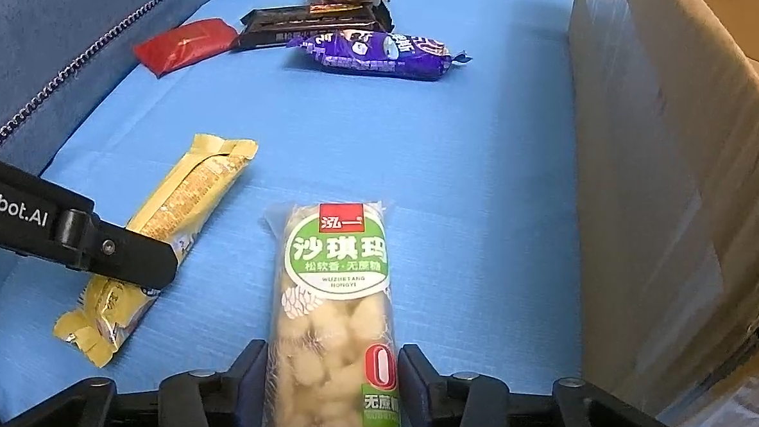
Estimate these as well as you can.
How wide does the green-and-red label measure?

A gripper closing on the green-and-red label needs an opening of about 33 millimeters.

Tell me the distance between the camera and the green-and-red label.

The green-and-red label is at a depth of 153 millimeters.

